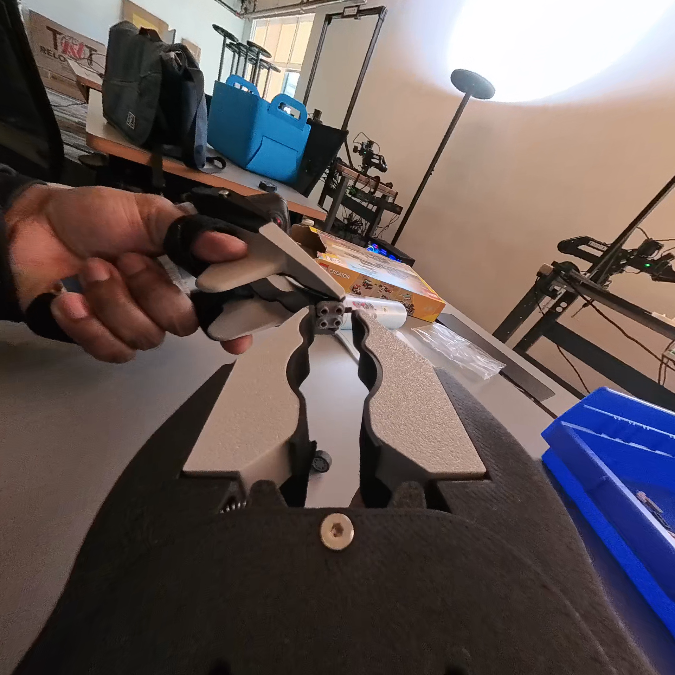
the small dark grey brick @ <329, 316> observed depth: 0.15 m
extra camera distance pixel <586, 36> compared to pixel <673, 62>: 0.30 m
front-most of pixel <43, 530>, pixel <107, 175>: Pixel <43, 530>
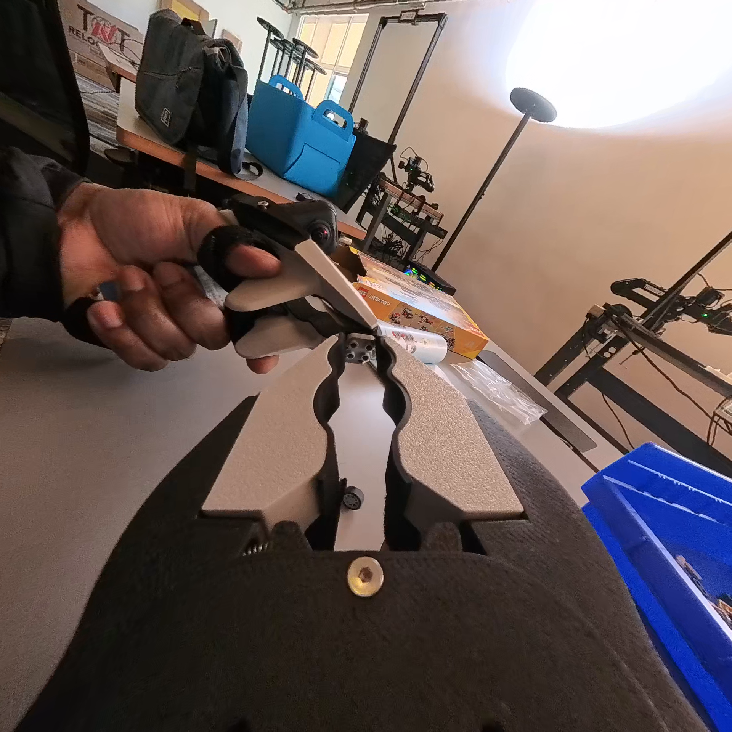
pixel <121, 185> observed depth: 1.05 m
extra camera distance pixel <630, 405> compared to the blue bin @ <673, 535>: 1.44 m
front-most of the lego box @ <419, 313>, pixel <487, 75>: The lego box @ <419, 313>
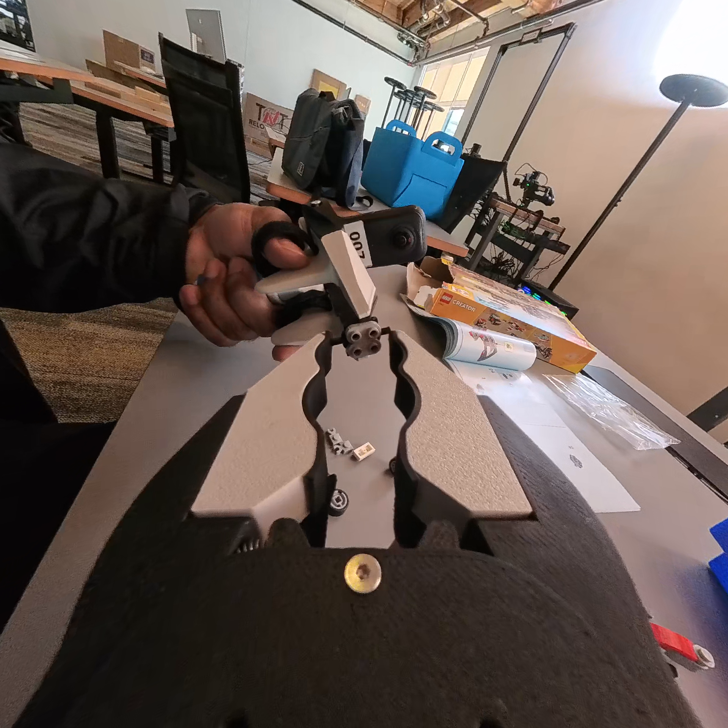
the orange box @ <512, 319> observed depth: 0.47 m
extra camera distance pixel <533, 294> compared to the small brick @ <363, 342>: 2.31 m
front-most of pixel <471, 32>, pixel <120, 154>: Pixel <120, 154>
